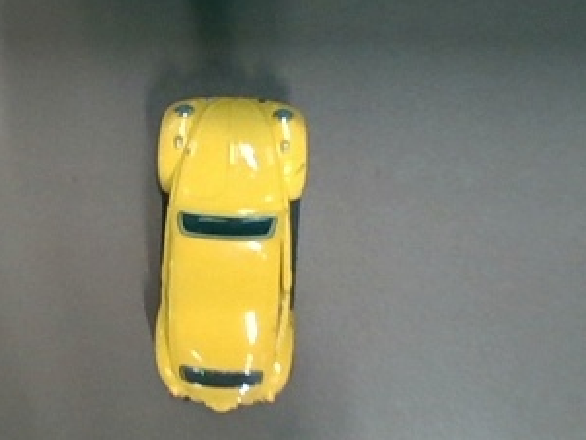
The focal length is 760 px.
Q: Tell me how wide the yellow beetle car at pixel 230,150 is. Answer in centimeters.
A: 4.1 centimeters
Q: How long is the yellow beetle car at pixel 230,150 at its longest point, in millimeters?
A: 100 millimeters
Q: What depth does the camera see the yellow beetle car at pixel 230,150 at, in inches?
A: 9.2 inches
